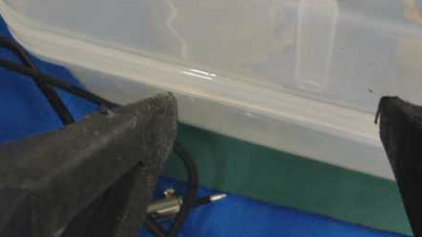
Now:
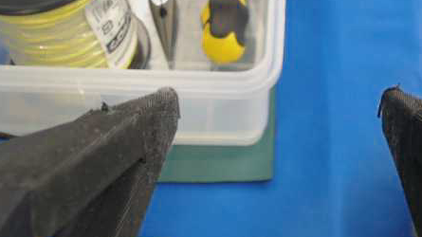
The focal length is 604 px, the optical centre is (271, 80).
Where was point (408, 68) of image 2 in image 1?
out of view
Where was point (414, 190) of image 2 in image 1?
on the gripper
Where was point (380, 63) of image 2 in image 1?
out of view
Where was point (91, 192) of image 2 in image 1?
on the gripper
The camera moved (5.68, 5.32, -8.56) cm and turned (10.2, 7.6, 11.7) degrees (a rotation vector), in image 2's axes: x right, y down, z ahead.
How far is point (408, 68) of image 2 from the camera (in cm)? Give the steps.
In image 1: out of view, so can't triangulate
Depth: about 36.1 cm
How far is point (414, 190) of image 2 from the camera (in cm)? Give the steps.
In image 1: it moves with the camera, so can't triangulate
Depth: about 13.9 cm
